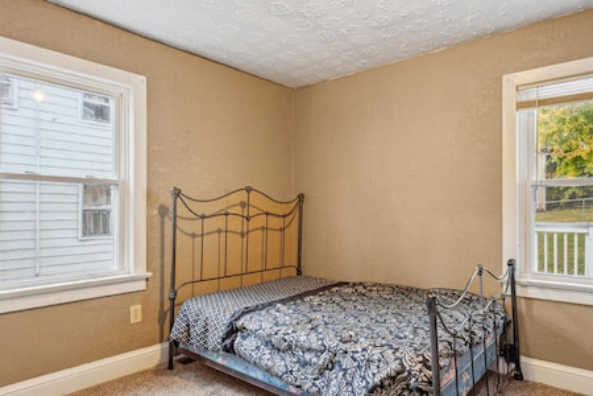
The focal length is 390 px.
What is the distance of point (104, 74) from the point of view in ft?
8.76

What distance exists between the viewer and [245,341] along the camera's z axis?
86.9 inches

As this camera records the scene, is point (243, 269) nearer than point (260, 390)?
No

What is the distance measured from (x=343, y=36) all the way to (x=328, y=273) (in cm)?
199

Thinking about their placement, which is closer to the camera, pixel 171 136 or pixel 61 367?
pixel 61 367

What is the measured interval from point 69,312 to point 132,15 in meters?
1.86

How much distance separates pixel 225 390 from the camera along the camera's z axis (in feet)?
7.91

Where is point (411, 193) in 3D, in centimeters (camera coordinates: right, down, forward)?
(91, -3, 300)

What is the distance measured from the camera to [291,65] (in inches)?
130

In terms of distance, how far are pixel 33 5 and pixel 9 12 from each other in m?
0.13

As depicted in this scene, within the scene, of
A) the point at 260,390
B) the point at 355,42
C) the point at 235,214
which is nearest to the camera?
the point at 260,390

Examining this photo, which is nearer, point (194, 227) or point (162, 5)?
point (162, 5)

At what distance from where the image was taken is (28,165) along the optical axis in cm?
241

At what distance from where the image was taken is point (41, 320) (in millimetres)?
2376

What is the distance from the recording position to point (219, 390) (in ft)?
7.91

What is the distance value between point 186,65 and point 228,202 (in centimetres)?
110

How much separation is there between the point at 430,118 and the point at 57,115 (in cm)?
249

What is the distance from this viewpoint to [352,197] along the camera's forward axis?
3.40 m

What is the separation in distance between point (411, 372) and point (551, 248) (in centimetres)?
158

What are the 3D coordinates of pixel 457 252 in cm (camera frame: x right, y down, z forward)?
(117, 40, 274)

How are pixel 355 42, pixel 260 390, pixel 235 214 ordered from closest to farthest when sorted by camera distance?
pixel 260 390 < pixel 355 42 < pixel 235 214

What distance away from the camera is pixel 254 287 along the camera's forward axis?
3.07m

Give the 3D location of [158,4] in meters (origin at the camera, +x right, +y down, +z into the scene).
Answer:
(-0.79, -1.12, 2.43)
